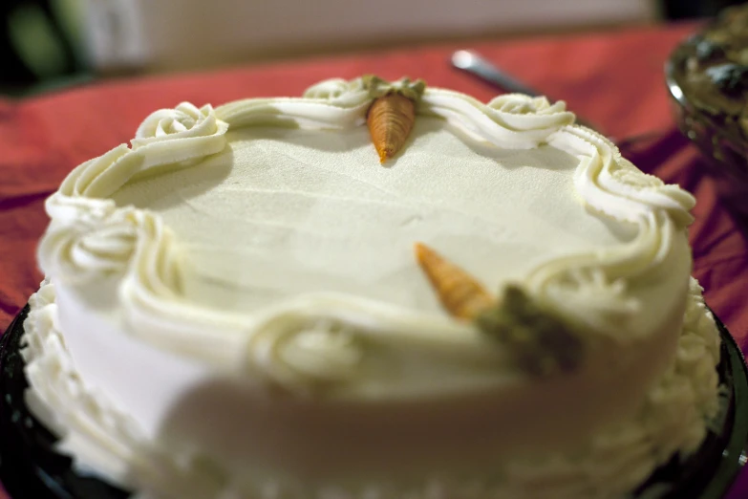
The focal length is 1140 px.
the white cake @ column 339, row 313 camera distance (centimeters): 37.7
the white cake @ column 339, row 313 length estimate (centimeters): 24.0
